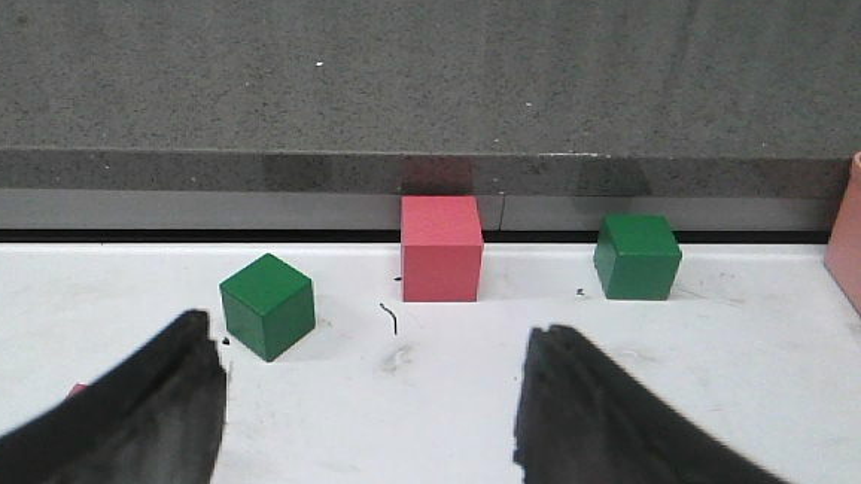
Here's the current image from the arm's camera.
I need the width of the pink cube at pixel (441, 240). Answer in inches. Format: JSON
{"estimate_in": 2.3}
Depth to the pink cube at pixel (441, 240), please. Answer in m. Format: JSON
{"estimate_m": 0.541}
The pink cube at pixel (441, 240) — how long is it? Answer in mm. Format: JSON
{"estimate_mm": 82}
